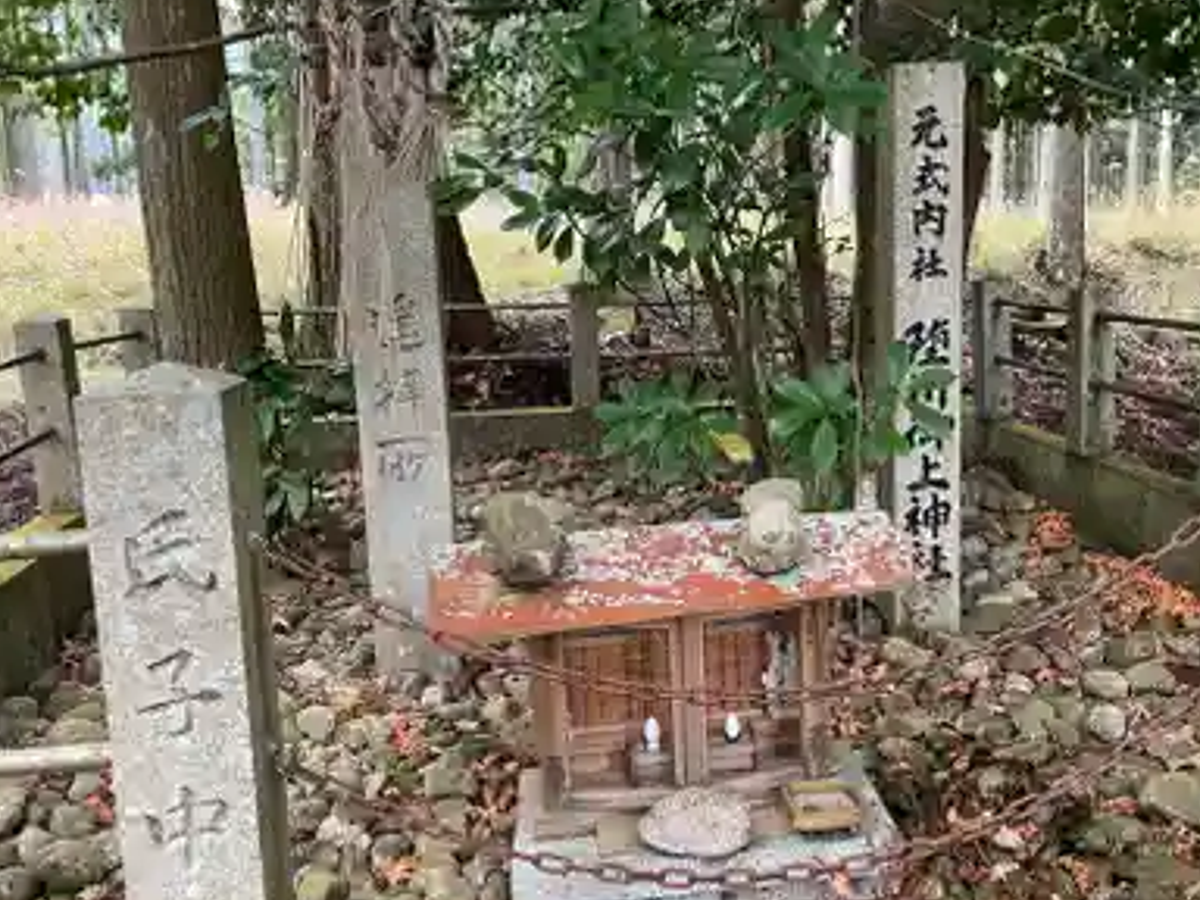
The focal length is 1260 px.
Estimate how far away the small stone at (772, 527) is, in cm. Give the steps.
Edges: (772, 478), (772, 575)
Real size ≈ 26.0 cm
Size in pixels = 575 - 478 = 97 px
Distance from the camera = focal length * real size / size in pixels = 1260 * 26.0 / 97 = 337.7 cm
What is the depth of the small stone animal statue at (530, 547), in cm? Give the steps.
Edges: (525, 491), (525, 590)
Real size ≈ 26.0 cm
Size in pixels = 590 - 491 = 99 px
Distance from the camera = focal length * real size / size in pixels = 1260 * 26.0 / 99 = 330.9 cm
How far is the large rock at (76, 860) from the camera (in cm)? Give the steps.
Edges: (28, 868), (116, 861)
Real size ≈ 25.0 cm
Size in pixels = sqrt((116 - 28)^2 + (868 - 861)^2) = 88 px
Distance from the camera = focal length * real size / size in pixels = 1260 * 25.0 / 88 = 358.0 cm
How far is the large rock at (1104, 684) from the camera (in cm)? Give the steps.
Edges: (1080, 683), (1130, 685)
Real size ≈ 17.9 cm
Size in pixels = sqrt((1130 - 1080)^2 + (685 - 683)^2) = 50 px
Distance from the camera = focal length * real size / size in pixels = 1260 * 17.9 / 50 = 451.1 cm
